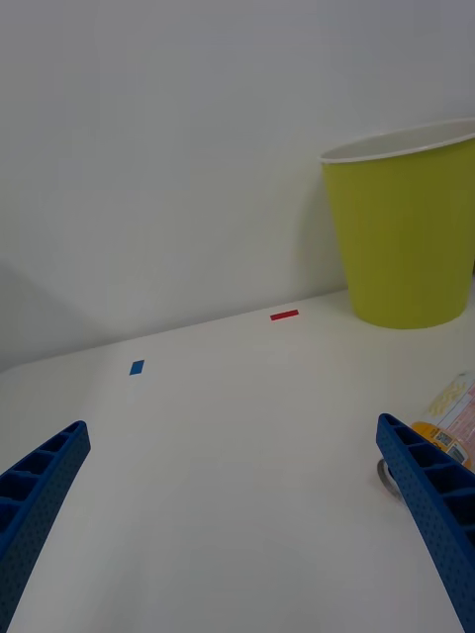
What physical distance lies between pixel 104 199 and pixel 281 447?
0.450m

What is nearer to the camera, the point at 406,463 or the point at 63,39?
the point at 406,463

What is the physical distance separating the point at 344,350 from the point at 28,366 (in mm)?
574

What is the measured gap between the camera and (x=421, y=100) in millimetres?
542

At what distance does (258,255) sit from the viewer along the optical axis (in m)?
0.645

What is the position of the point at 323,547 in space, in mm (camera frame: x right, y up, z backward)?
(65, -170, -287)

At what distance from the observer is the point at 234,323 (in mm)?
666

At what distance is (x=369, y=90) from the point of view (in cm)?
53.4

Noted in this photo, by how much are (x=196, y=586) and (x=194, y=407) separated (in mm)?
223

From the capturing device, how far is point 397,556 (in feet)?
0.885

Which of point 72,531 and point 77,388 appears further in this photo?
point 77,388

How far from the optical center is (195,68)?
0.516 metres

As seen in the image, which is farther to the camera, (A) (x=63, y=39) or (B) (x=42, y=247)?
(B) (x=42, y=247)

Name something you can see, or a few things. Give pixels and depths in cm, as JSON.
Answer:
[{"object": "can", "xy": [457, 411], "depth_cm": 31.7}]

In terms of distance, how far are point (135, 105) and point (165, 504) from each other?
1.661 feet

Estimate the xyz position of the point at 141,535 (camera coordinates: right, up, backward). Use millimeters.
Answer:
(-82, -187, -332)

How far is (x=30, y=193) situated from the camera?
1.935 feet

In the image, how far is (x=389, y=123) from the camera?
21.85 inches
